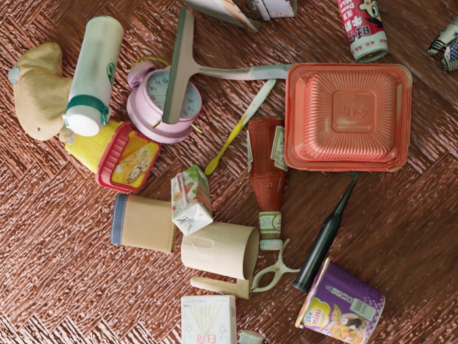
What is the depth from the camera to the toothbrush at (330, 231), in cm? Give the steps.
Edges: (358, 171), (299, 290)
Physical size across the line of sight ≈ 20.1 cm
Size in the image = sqrt((358 - 299)^2 + (290 - 171)^2) = 133 px
Focal length ≈ 600 px
Depth = focal length * physical size / size in the image = 600 * 20.1 / 133 = 90.7 cm
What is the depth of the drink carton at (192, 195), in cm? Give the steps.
Edges: (186, 170), (194, 232)
Physical size across the line of sight ≈ 9.9 cm
Size in the image = sqrt((194 - 186)^2 + (232 - 170)^2) = 63 px
Depth = focal length * physical size / size in the image = 600 * 9.9 / 63 = 94.3 cm
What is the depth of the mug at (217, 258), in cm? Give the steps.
Edges: (180, 256), (258, 256)
Physical size across the line of sight ≈ 12.3 cm
Size in the image = 258 - 180 = 78 px
Depth = focal length * physical size / size in the image = 600 * 12.3 / 78 = 94.6 cm
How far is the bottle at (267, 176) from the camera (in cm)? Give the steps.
Edges: (264, 117), (273, 250)
Physical size across the line of sight ≈ 20.7 cm
Size in the image = sqrt((273 - 264)^2 + (250 - 117)^2) = 133 px
Depth = focal length * physical size / size in the image = 600 * 20.7 / 133 = 93.4 cm
